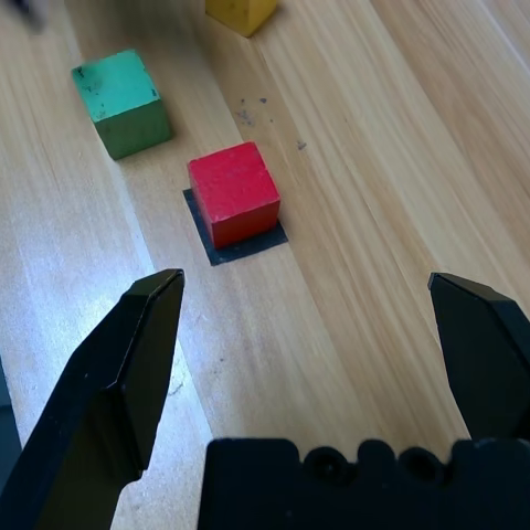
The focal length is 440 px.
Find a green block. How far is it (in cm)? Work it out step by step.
Position in the image: (117, 91)
Edges: (92, 117), (155, 88)
Apparent size = sqrt((155 - 92)**2 + (117 - 88)**2) = 69 px
Physical size ~ 3.9 cm
Depth = focal length * physical size / apparent size = 440 * 3.9 / 69 = 24.9 cm
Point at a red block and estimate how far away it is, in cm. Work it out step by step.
Position in the image: (233, 187)
Edges: (221, 151), (251, 236)
Apparent size = sqrt((251 - 221)**2 + (236 - 151)**2) = 90 px
Physical size ~ 5.0 cm
Depth = focal length * physical size / apparent size = 440 * 5.0 / 90 = 24.4 cm
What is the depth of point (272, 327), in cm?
24.6
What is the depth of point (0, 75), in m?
0.283
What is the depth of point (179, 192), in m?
0.266
